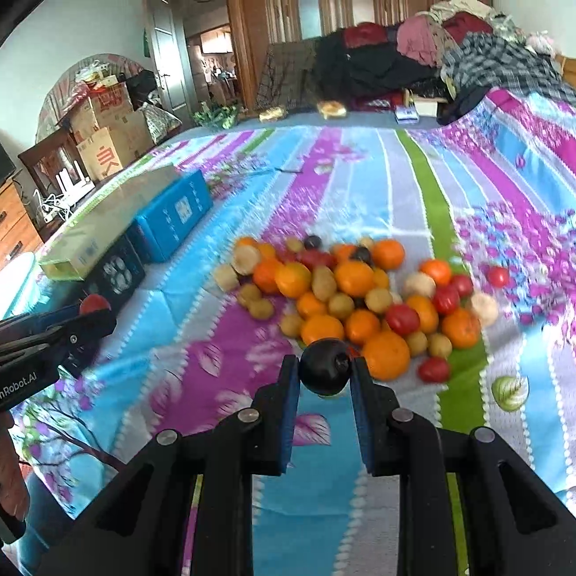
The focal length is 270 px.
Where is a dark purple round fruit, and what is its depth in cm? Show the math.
Position in the image: (324, 371)
Edges: (324, 339), (324, 396)
Apparent size = 396 - 339 = 57 px
Physical size ≈ 2.5 cm
Depth = focal length * physical size / apparent size = 270 * 2.5 / 57 = 11.8 cm
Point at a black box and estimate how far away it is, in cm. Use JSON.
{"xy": [118, 270], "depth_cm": 28.5}
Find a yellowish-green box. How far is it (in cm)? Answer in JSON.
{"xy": [103, 226], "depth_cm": 24.5}
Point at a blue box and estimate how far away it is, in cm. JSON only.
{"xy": [172, 219], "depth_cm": 36.3}
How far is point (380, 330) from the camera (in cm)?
24.0
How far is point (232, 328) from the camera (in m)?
0.28
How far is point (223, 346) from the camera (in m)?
0.26
